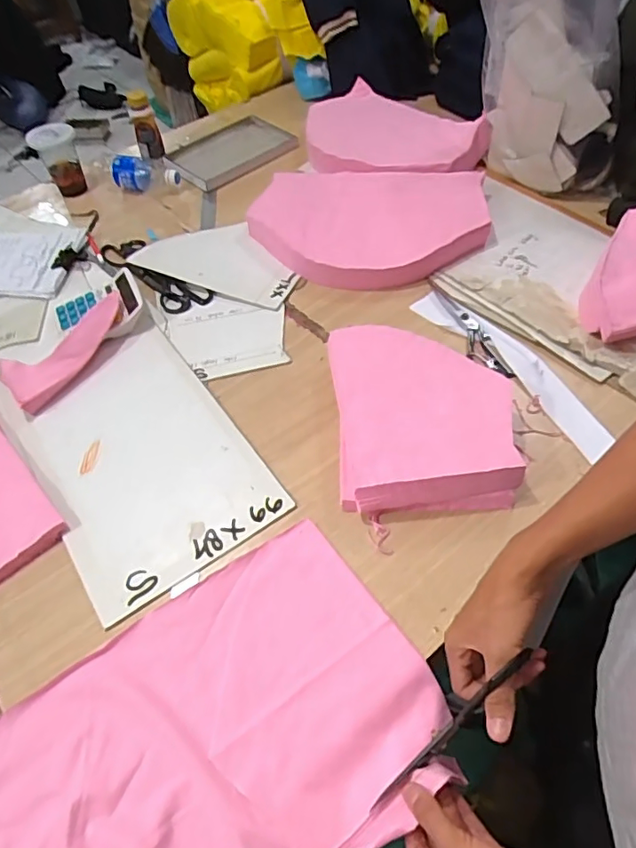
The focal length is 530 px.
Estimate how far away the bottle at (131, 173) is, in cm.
109.6
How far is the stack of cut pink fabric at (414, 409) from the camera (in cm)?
69.0
